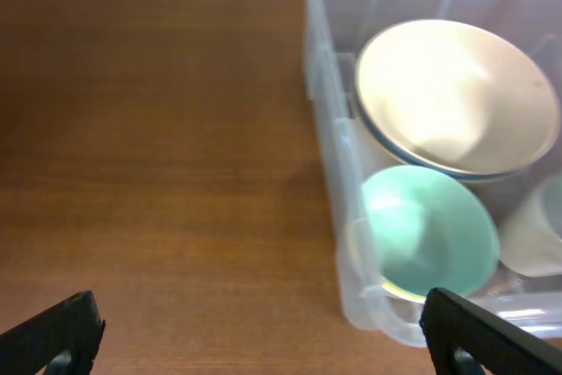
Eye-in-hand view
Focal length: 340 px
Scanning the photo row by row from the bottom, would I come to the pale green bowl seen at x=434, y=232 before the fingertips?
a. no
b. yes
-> a
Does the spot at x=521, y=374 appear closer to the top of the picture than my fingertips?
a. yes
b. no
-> b
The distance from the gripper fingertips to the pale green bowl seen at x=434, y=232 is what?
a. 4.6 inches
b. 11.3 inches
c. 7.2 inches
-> b
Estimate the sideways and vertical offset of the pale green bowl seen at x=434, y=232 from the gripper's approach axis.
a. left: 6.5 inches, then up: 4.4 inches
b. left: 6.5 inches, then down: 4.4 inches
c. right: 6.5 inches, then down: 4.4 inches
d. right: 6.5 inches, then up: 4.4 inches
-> c
